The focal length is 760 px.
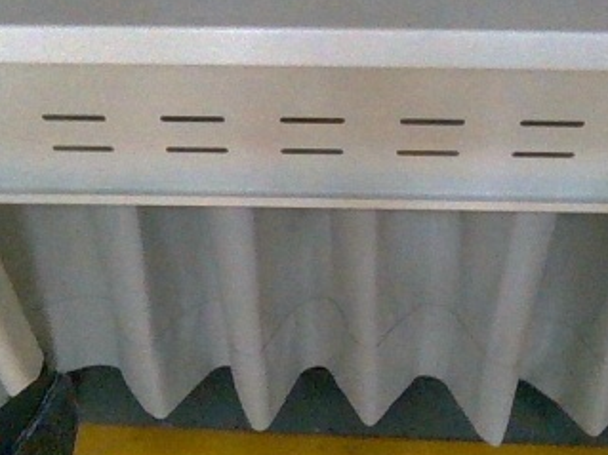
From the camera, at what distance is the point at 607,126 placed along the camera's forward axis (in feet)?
1.716

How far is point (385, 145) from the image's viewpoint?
0.547 meters

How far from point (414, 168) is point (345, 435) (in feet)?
1.308

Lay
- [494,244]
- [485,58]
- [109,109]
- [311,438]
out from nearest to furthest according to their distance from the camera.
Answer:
[485,58]
[109,109]
[494,244]
[311,438]

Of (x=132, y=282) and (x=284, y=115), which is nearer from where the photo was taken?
(x=284, y=115)

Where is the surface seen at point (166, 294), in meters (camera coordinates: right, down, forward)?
(-0.133, 0.064, 0.737)

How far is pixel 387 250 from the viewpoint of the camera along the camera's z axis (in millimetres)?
725

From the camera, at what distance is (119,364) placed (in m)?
0.788

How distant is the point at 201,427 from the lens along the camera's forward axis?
2.727 feet

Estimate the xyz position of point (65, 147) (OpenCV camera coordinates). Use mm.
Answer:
(-172, -58, 549)

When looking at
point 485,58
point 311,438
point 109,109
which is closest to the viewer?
point 485,58

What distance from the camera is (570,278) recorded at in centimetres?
72.8

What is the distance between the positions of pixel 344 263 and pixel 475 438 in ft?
0.893

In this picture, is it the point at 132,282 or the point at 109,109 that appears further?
the point at 132,282

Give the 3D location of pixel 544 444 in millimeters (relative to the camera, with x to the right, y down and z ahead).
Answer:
(256, 231, 811)

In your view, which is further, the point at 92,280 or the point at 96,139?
the point at 92,280

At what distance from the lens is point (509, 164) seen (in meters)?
0.553

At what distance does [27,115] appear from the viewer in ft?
1.711

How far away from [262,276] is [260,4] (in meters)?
0.371

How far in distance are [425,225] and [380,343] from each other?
0.471 feet

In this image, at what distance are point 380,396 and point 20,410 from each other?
73.9 cm

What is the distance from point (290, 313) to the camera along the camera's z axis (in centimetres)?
75.3

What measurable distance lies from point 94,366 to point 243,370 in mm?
175
